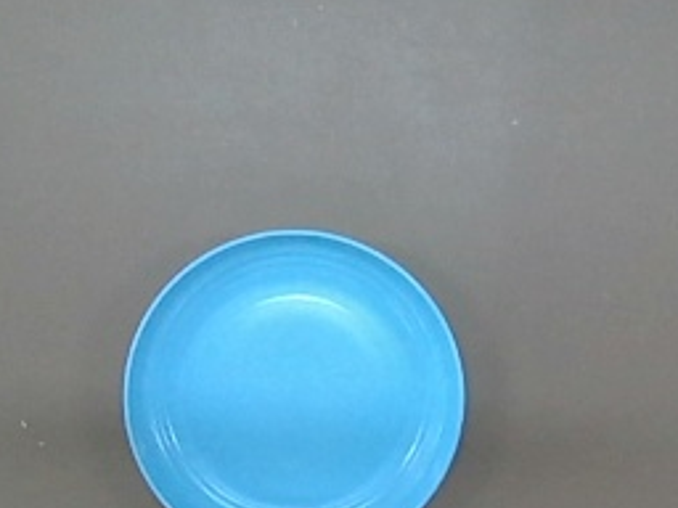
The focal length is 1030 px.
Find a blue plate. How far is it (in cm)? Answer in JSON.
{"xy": [295, 398], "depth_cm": 61.5}
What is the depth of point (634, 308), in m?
0.622
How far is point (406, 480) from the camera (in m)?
0.613
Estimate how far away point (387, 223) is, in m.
0.612
